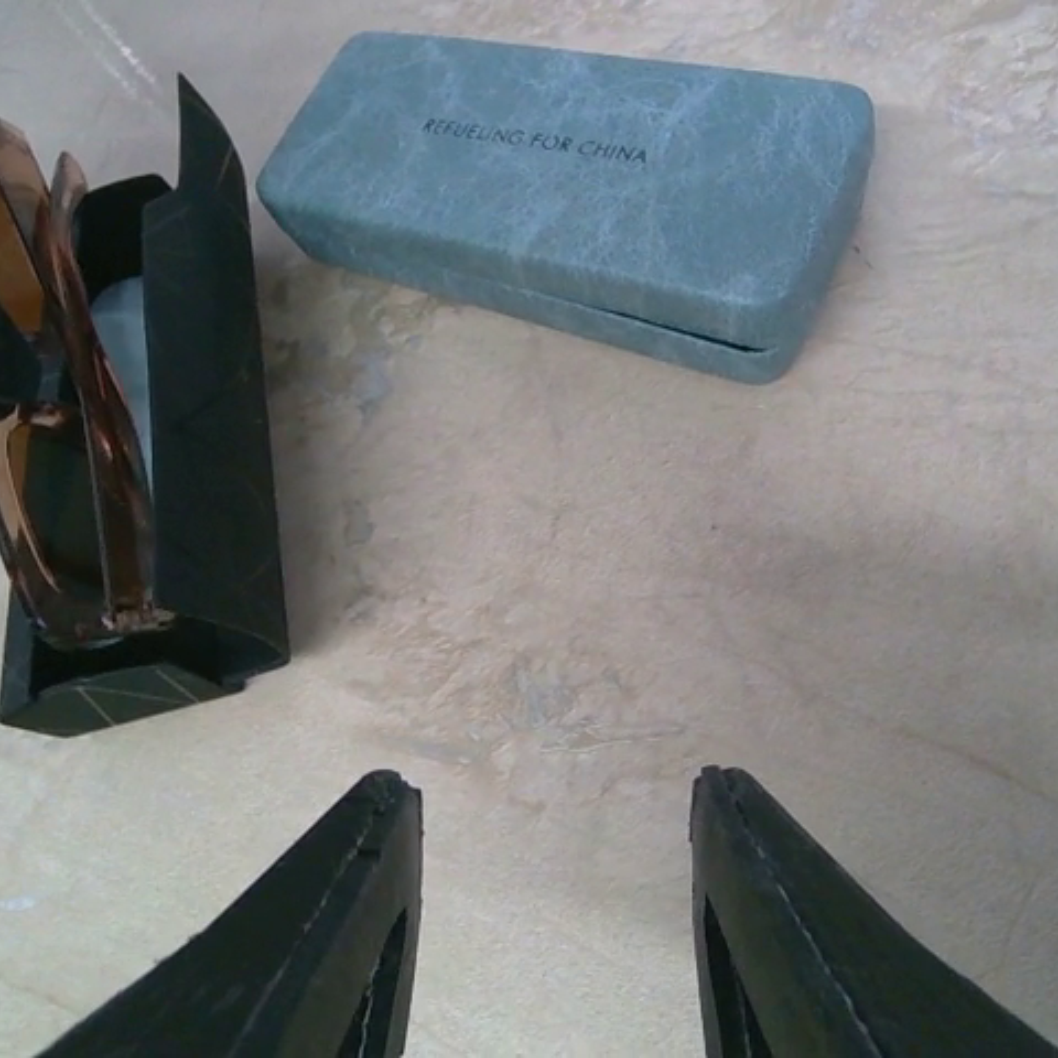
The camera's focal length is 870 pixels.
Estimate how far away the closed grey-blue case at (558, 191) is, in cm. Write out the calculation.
Real size ~ 7.0 cm
Edges: (526, 317), (595, 55)
Apparent size = sqrt((595 - 526)**2 + (317 - 55)**2) = 271 px
Depth = focal length * real size / apparent size = 870 * 7.0 / 271 = 22.5 cm
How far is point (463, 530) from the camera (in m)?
0.224
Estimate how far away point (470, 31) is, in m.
0.295
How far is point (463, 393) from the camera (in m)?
0.240
